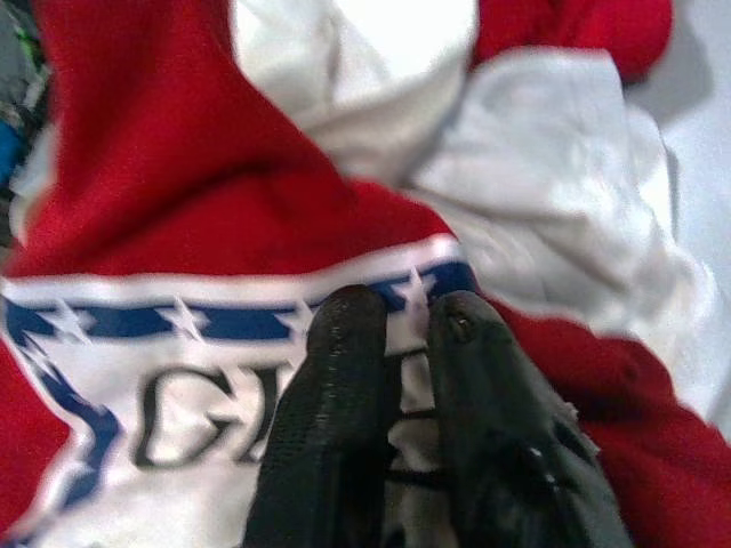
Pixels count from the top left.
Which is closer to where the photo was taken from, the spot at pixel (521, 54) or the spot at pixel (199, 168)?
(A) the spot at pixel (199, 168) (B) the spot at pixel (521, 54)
A

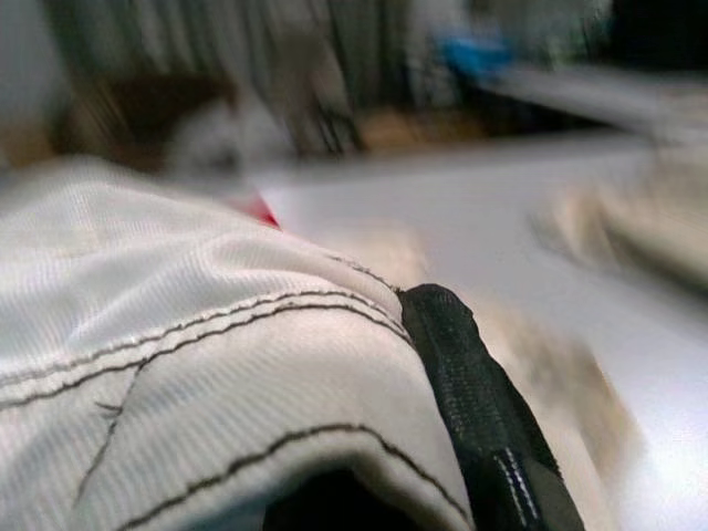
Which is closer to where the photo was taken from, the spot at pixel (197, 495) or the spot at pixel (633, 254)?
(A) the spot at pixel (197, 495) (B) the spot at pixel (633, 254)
A

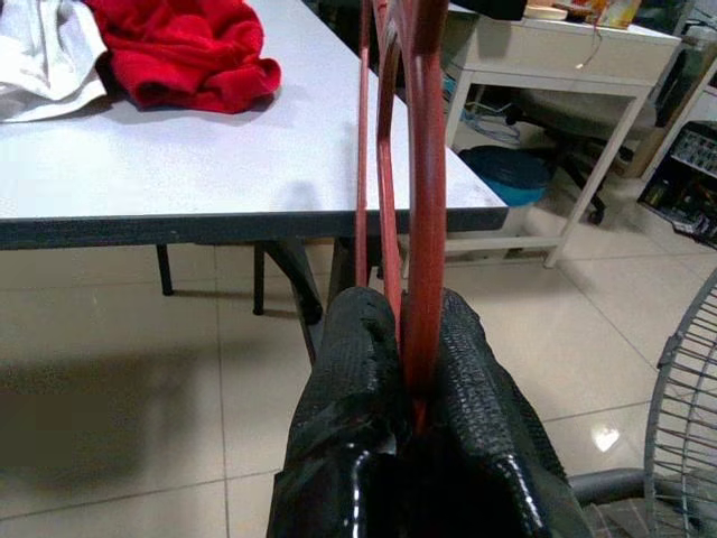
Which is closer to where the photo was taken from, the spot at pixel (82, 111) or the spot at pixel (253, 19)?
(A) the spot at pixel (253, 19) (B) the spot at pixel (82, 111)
B

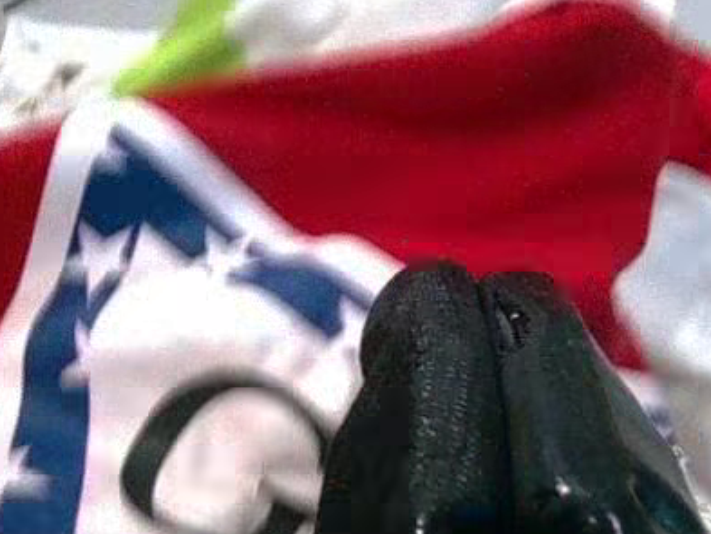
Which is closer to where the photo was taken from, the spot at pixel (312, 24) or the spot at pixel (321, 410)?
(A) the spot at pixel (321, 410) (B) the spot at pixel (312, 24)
A

